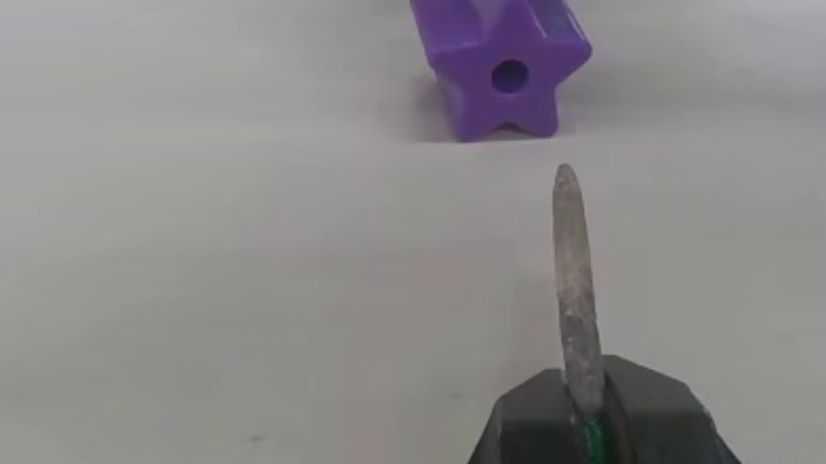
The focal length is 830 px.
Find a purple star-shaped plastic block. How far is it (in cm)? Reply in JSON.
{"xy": [501, 38], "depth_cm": 16.1}
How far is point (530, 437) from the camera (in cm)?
7.4
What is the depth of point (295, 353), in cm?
12.6
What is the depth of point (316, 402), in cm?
12.0
